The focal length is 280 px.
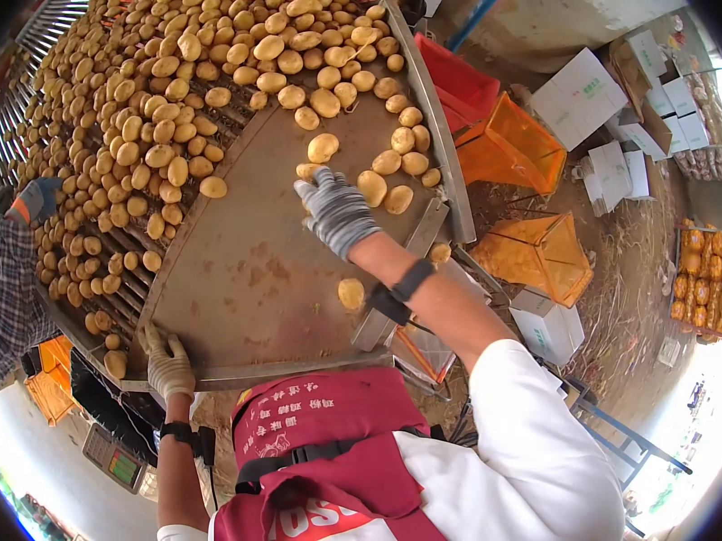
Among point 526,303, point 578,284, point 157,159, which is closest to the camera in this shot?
point 157,159

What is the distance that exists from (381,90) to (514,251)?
2.898ft

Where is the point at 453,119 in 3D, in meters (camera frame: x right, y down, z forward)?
(0.260, -0.424, 0.662)

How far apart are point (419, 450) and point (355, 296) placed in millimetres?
281

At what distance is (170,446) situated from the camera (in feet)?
0.816

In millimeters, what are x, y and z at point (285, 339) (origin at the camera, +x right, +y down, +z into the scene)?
(-137, 126, 476)

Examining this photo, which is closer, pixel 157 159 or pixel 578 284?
pixel 157 159

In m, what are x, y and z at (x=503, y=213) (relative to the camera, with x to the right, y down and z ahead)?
(0.715, -0.282, 1.231)

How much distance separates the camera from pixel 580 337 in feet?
3.533

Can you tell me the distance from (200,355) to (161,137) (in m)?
0.396

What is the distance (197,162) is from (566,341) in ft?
5.191

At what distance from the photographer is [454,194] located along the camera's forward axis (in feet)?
1.511

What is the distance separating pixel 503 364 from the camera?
0.258 metres

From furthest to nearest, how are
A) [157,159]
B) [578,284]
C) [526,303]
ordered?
[526,303] > [578,284] > [157,159]

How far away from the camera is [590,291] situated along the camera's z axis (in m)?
1.341

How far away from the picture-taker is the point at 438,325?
0.328 m

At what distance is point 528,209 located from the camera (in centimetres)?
126.4

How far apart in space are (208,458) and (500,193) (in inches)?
57.86

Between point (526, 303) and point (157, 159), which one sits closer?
point (157, 159)

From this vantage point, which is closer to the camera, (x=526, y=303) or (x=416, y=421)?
(x=416, y=421)

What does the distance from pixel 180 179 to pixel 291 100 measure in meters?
0.224

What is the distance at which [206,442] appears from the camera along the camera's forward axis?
321 mm

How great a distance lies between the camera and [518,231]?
0.977 meters
